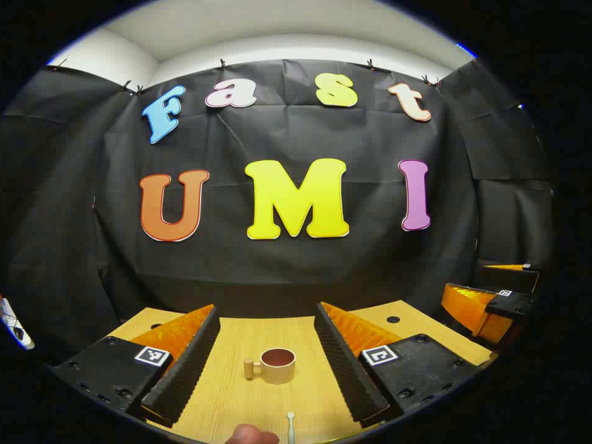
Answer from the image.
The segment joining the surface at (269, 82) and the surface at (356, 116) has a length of 0.413 m.
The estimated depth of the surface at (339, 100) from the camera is 0.667 m.
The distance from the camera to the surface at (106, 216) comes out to 0.493 m.
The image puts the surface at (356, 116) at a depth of 0.675 m.
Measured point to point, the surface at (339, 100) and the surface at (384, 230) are 0.613 m apart.
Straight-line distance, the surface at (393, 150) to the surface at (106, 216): 1.153 m.
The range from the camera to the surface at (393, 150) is 0.655 m.
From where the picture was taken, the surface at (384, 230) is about 0.652 m away.
